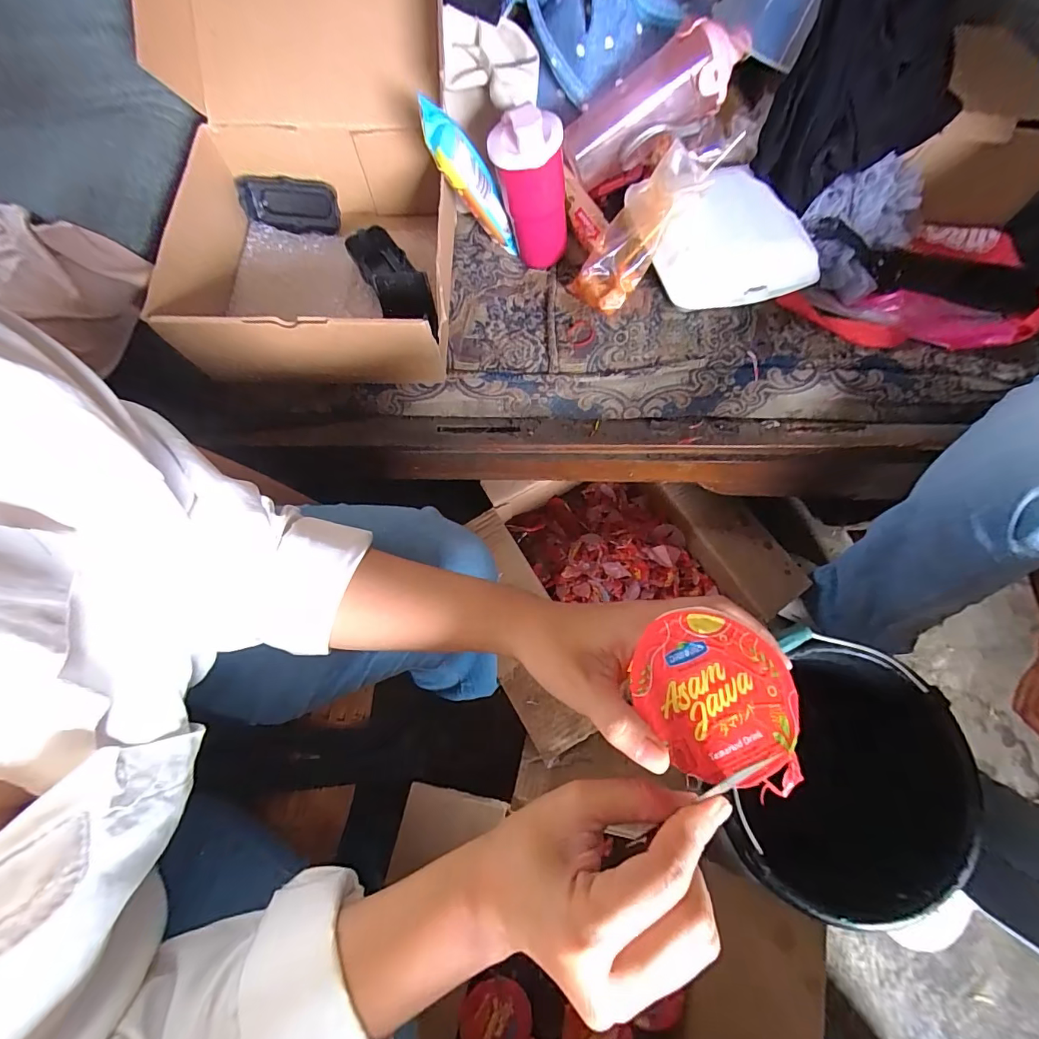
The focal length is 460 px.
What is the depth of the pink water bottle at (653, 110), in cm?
53.4
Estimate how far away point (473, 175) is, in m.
0.47
